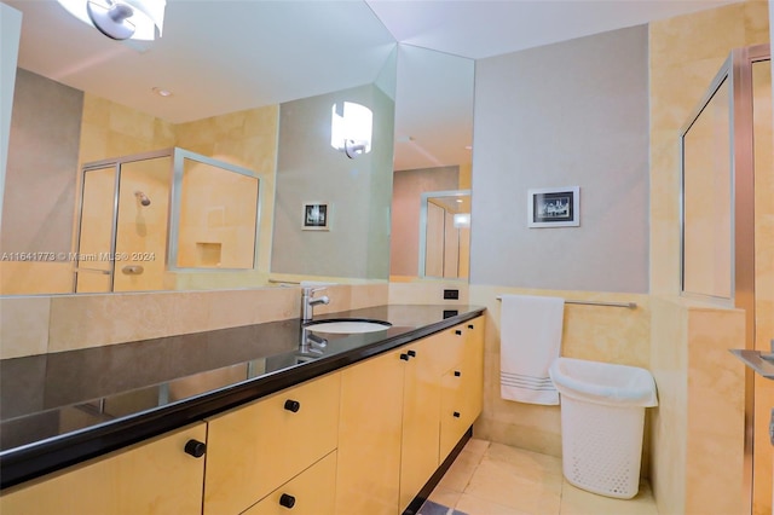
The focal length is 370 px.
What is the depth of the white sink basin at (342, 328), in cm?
166.6
